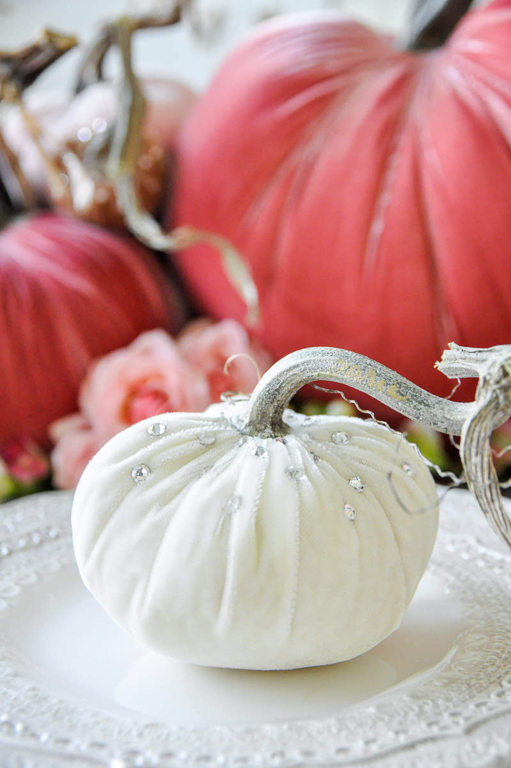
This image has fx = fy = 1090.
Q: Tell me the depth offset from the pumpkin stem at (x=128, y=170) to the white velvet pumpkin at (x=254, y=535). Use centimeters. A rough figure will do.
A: Around -16 cm.
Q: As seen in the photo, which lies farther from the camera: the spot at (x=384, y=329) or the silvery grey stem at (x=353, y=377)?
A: The spot at (x=384, y=329).
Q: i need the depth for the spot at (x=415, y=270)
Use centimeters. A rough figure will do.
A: Around 40 cm.
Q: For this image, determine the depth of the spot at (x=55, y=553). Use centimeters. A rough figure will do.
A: Around 37 cm.
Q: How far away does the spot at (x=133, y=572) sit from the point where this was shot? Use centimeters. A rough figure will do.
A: Around 30 cm.
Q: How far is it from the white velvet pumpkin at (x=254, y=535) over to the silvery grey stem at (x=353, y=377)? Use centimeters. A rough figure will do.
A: Around 5 cm.
